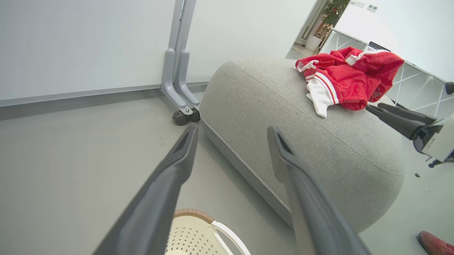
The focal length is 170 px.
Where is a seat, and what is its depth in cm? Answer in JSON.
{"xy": [301, 142], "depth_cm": 38.2}
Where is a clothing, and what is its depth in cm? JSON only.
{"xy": [347, 79], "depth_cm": 39.6}
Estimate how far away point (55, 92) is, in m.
0.49
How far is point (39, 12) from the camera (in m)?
0.37
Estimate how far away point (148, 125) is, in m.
0.63
